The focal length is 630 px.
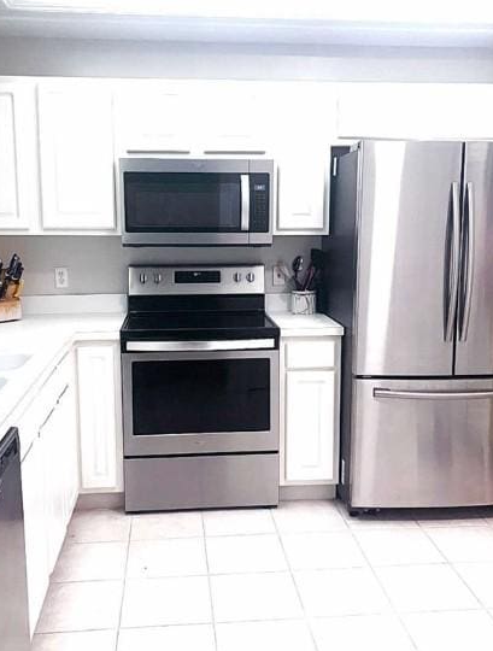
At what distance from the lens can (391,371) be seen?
2.86 metres

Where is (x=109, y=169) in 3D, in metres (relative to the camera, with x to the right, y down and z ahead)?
(-0.67, -0.76, 3.06)

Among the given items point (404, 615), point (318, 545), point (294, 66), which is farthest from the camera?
point (294, 66)

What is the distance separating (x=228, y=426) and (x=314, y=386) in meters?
0.45

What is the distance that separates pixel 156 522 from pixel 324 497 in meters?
0.86

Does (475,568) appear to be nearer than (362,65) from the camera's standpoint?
Yes

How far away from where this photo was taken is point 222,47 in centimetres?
330

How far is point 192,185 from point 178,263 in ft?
1.72

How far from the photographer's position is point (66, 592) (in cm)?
242

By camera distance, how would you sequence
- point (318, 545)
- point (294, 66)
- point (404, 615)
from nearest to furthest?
point (404, 615), point (318, 545), point (294, 66)

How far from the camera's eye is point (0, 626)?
1518 millimetres

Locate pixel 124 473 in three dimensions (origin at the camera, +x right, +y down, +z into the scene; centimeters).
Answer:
(-57, 70, 300)

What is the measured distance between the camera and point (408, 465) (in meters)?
2.93

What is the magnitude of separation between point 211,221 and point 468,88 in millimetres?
1446

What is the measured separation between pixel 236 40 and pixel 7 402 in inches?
91.5

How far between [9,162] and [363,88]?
176cm

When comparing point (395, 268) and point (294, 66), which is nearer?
point (395, 268)

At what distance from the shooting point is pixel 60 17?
286cm

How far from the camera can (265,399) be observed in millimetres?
3004

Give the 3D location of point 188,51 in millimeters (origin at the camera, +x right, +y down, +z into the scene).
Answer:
(-305, -1452, 3294)

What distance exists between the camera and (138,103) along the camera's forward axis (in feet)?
9.89

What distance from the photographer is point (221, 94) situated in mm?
3050
